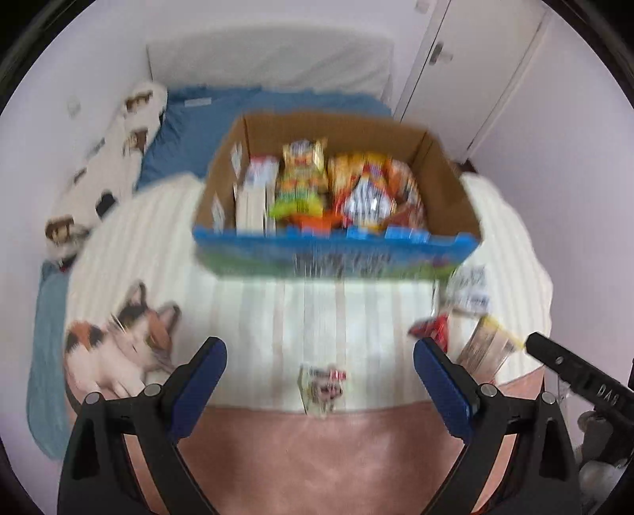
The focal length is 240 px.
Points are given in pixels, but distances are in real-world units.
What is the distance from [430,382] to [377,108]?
1.472 m

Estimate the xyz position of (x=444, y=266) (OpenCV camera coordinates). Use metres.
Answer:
(0.162, -0.005, 0.285)

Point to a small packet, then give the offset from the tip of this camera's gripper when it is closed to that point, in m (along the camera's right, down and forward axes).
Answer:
(322, 382), offset (0.005, 0.105, 0.152)

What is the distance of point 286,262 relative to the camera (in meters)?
0.273

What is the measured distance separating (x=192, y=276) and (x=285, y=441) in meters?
0.253

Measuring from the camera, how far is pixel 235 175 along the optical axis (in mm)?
349

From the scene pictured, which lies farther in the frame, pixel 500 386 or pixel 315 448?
pixel 500 386

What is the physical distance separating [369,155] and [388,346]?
0.320 metres

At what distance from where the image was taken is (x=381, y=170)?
15.18 inches

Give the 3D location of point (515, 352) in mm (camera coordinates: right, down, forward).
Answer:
(352, 147, 313)

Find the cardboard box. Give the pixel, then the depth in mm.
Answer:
(337,246), 241 mm

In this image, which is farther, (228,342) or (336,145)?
(336,145)

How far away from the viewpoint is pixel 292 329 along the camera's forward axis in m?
0.306

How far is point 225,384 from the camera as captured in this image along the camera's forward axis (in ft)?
0.877

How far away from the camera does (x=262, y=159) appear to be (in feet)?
1.340

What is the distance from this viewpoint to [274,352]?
11.51 inches

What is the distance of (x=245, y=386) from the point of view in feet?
0.890

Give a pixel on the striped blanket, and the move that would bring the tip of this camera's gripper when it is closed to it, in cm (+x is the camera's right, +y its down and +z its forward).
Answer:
(277, 317), offset (-5.3, 2.6, 18.0)
